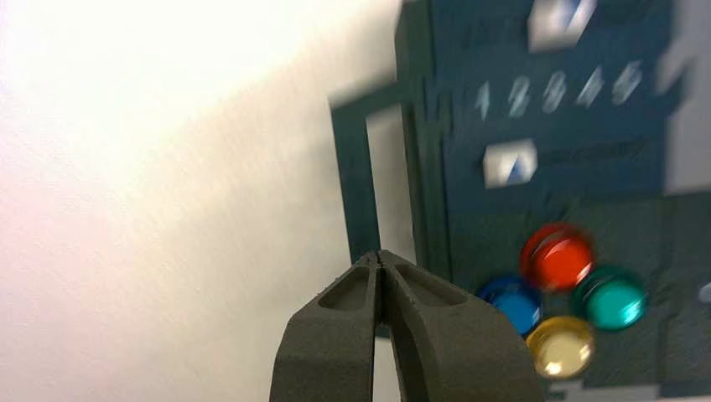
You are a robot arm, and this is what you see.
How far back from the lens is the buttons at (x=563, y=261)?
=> 16.3 cm
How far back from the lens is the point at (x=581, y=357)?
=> 17.4 cm
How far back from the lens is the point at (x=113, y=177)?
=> 26.5 cm
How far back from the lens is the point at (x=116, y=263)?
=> 27.9 cm
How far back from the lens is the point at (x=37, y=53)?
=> 25.0 cm
